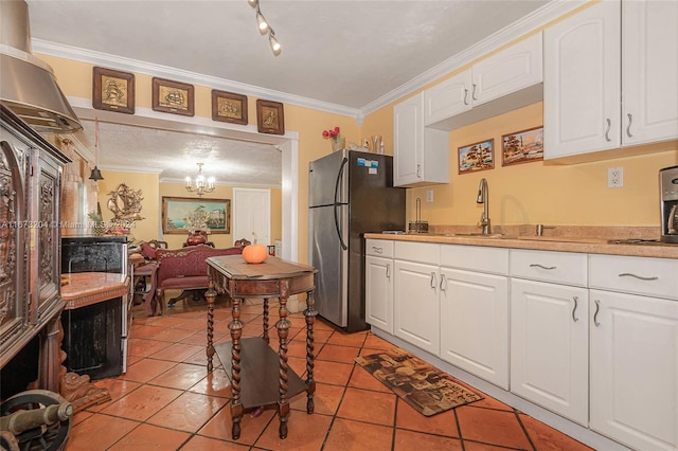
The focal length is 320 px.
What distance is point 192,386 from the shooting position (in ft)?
6.65

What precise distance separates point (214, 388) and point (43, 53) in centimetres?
294

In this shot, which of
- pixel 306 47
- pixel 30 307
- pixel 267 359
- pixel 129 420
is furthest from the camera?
pixel 306 47

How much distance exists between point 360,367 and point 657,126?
215 cm

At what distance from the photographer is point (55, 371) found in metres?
1.60

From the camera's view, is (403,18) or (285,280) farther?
(403,18)

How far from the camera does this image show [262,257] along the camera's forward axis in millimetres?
1865

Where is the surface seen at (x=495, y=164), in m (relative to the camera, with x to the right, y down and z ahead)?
(1.25, -0.49, 2.55)

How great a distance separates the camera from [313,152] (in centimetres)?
382

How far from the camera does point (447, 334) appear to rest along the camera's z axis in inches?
83.5

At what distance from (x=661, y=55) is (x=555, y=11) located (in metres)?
0.93

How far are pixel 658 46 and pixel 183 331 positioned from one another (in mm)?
3851

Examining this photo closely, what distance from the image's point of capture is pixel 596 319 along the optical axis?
140 cm

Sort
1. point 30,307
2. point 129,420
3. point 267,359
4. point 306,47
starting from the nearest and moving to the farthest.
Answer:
1. point 30,307
2. point 129,420
3. point 267,359
4. point 306,47

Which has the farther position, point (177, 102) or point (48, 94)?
point (177, 102)

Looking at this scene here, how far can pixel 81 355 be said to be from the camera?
6.91 ft

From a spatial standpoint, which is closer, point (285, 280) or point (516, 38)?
point (285, 280)

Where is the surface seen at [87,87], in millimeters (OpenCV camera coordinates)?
(-2131, -1171, 2711)

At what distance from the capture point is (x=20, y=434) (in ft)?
3.74

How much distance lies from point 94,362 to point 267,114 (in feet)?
8.65

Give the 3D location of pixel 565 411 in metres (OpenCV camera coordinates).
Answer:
(1.06, 0.87, 1.50)

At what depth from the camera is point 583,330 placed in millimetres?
1438

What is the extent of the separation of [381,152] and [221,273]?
2283mm
